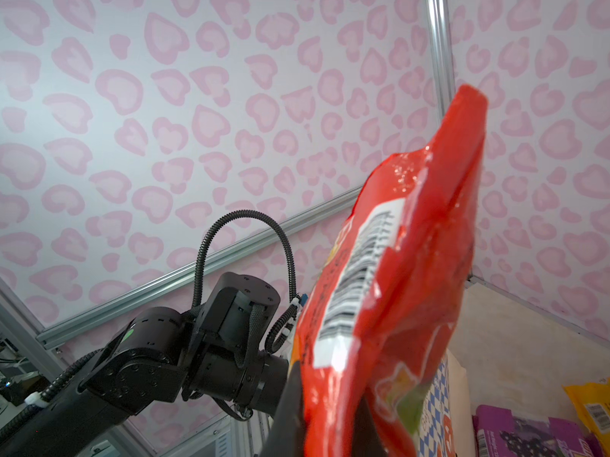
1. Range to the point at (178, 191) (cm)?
55.3 cm
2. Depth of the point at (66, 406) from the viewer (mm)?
234 mm
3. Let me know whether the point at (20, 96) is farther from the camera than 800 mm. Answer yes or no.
no
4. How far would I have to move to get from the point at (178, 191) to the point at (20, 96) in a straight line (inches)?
10.3 in
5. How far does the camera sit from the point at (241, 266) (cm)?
62.8 cm
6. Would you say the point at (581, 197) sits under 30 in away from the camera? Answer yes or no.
yes
